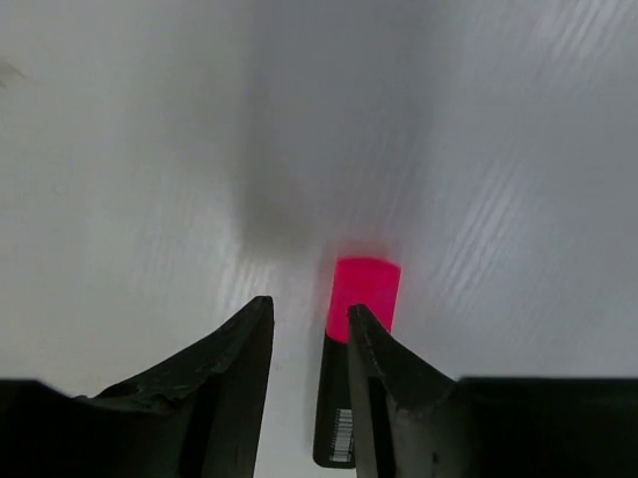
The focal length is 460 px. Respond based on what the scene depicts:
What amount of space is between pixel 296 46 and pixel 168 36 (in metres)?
0.044

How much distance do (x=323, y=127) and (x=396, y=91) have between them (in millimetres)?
29

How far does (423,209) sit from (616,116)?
79 millimetres

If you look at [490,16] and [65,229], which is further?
[65,229]

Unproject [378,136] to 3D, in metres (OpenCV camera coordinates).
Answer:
(0.022, -0.038, 0.170)

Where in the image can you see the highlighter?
[361, 297]

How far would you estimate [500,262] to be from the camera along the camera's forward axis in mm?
189

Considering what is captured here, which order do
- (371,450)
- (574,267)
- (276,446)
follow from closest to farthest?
(371,450) → (574,267) → (276,446)

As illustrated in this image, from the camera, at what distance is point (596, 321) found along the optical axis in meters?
0.200

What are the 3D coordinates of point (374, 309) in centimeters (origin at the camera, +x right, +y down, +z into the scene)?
(2.2, 2.7, 17.7)

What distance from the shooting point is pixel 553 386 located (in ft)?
0.109

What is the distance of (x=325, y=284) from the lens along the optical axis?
19.1 centimetres

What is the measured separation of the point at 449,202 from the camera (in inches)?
7.07

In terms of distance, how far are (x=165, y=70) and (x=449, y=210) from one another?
0.117 metres

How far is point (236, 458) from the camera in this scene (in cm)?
10.1

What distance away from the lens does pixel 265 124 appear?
0.553 ft

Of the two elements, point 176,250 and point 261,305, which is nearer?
point 261,305

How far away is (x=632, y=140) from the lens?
0.173m
